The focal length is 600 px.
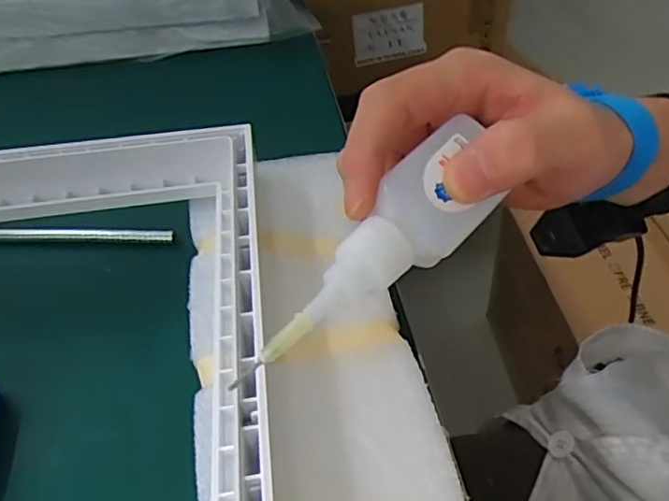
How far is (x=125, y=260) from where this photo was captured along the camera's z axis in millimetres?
334

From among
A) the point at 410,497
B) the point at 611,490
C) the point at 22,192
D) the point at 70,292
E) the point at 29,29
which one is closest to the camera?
the point at 410,497

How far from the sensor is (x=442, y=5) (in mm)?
1151

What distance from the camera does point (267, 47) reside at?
0.513 m

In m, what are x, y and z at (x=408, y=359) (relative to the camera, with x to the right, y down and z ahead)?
(0.028, 0.041, 0.224)

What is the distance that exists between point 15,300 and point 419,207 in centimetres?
23.4

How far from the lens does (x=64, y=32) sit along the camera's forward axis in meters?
0.472

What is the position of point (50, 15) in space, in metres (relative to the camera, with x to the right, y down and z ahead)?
(-0.210, -0.174, 0.459)

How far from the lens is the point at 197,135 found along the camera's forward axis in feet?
0.961

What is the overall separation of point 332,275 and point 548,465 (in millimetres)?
302

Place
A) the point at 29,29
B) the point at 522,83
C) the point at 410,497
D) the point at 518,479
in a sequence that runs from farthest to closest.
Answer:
the point at 29,29 → the point at 518,479 → the point at 522,83 → the point at 410,497

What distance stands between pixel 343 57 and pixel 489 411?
69.6 centimetres

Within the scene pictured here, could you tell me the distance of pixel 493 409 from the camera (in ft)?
2.888

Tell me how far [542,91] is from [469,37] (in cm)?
108.3

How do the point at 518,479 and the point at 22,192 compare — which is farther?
the point at 518,479

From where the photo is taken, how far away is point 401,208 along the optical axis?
0.196 m

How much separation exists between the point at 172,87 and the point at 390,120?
1.154 ft

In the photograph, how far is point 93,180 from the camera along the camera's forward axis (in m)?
0.295

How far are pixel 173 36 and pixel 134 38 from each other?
0.098ft

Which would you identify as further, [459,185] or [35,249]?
[35,249]

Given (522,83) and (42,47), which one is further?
(42,47)

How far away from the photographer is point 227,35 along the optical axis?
49.6 centimetres

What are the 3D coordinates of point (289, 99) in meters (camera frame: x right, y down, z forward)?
(-0.039, -0.134, 0.535)
